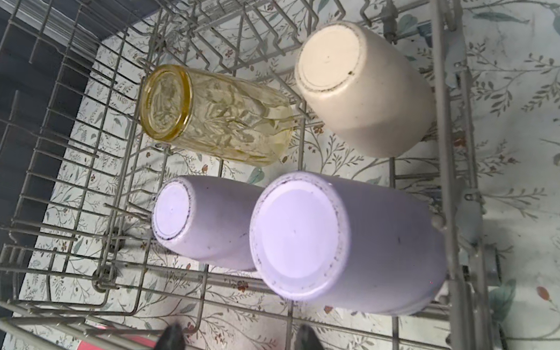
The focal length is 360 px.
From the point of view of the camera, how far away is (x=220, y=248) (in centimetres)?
29.2

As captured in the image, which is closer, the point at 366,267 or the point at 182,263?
the point at 366,267

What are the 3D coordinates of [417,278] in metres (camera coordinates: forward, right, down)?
(0.232, 0.080, 0.056)

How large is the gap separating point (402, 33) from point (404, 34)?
0.077 feet

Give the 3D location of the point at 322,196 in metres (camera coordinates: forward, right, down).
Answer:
(0.186, 0.020, 0.009)

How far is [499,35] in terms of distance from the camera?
33.1 centimetres

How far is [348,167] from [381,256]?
18.5cm

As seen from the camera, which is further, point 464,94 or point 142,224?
point 142,224

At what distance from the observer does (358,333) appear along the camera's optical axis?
1.067 feet

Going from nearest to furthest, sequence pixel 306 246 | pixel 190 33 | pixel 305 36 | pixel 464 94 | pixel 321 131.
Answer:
pixel 306 246 → pixel 464 94 → pixel 321 131 → pixel 305 36 → pixel 190 33

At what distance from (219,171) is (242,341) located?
18.2cm

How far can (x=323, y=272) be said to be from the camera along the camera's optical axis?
17.7 centimetres

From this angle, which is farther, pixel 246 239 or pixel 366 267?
pixel 246 239

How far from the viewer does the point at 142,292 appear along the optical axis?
491 mm

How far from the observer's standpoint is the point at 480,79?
33.0 cm

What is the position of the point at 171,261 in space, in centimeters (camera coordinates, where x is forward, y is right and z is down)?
(47.8, -14.7, 10.6)

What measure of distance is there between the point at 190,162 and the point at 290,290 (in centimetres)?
36.3

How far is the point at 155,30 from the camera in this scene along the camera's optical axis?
0.61 metres

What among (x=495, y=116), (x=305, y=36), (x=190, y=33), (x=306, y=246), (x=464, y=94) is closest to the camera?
(x=306, y=246)

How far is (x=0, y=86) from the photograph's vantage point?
71.7 centimetres

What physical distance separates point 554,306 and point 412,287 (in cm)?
10.7

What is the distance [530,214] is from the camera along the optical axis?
11.30 inches

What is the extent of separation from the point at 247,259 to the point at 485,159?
0.21 m
